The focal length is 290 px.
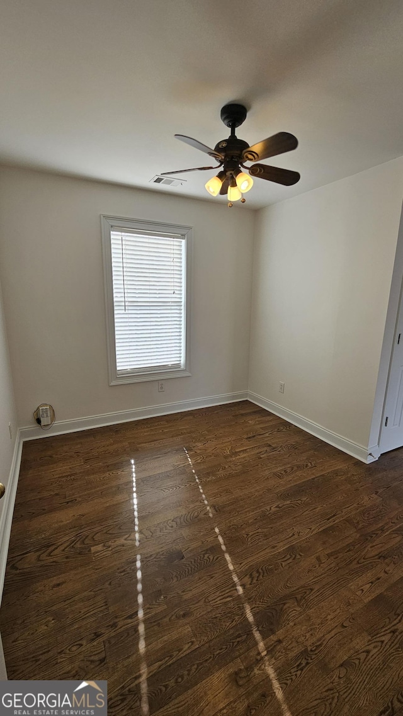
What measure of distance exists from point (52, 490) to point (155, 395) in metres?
1.59

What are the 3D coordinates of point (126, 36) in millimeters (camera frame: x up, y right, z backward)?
(1386, -322, -1252)

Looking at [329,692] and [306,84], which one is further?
[306,84]

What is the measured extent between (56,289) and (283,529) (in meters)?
2.87

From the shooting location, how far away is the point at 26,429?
9.77 feet

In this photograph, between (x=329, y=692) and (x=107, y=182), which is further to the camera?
(x=107, y=182)

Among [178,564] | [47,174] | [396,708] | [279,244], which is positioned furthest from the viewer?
[279,244]

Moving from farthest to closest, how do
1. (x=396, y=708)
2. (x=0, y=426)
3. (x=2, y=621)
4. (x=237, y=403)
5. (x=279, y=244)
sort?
(x=237, y=403) → (x=279, y=244) → (x=0, y=426) → (x=2, y=621) → (x=396, y=708)

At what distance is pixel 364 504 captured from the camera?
214 centimetres

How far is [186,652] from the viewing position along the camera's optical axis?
123 cm

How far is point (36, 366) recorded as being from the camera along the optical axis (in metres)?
2.94

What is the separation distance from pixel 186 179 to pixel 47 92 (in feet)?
4.43

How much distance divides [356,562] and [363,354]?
1641 millimetres

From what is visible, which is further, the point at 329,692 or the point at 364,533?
the point at 364,533

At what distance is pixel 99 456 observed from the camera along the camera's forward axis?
272cm

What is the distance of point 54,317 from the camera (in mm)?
2943

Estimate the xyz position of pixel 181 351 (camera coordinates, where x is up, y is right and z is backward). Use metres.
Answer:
(0.08, -0.26, -3.70)

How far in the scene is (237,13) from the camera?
1.14 m

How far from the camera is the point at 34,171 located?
104 inches

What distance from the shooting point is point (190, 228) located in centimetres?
342

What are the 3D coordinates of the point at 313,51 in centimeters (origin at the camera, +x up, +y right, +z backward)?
(138, 51, -131)

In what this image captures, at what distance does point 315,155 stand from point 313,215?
2.71ft

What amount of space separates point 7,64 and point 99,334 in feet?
7.00
